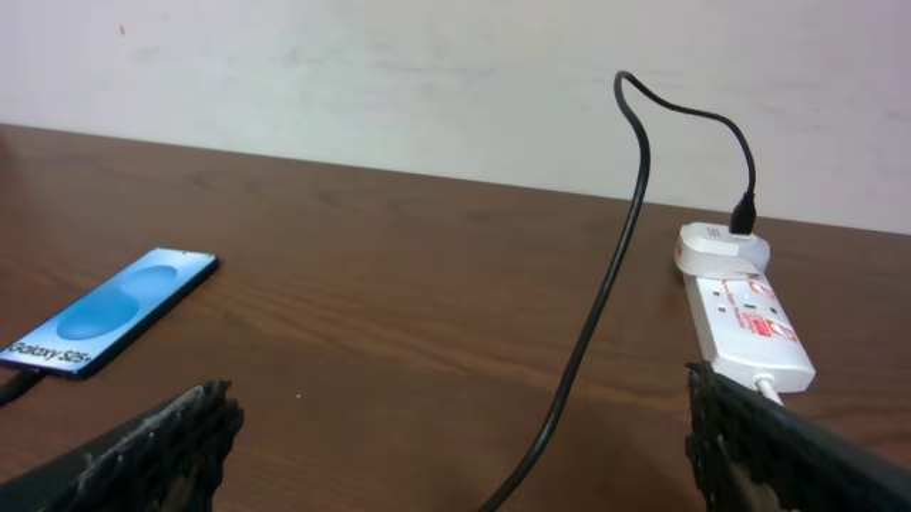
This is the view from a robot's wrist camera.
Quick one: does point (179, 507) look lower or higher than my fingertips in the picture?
Lower.
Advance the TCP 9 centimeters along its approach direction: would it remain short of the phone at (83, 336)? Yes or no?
Yes.
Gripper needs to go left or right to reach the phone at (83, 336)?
Left.
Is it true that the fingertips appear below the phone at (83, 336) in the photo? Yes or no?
Yes.
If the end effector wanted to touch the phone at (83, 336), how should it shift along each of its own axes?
Left by 27.4 centimeters; down by 12.5 centimeters; forward by 20.9 centimeters.
